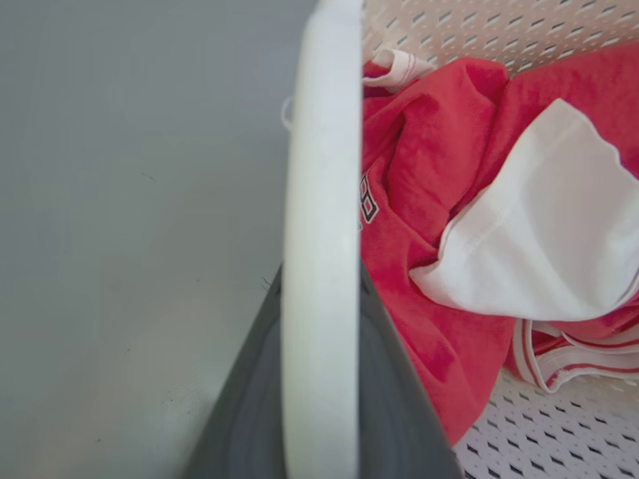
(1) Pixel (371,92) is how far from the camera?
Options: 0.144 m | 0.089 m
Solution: 0.144 m
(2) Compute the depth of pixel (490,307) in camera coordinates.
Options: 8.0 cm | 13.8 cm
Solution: 13.8 cm
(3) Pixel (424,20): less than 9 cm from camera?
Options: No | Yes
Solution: No
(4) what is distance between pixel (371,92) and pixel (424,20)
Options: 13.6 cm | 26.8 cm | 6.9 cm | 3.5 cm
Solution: 3.5 cm
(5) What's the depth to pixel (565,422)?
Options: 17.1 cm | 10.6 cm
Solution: 17.1 cm
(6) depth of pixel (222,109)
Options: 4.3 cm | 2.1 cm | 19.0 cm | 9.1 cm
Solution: 19.0 cm
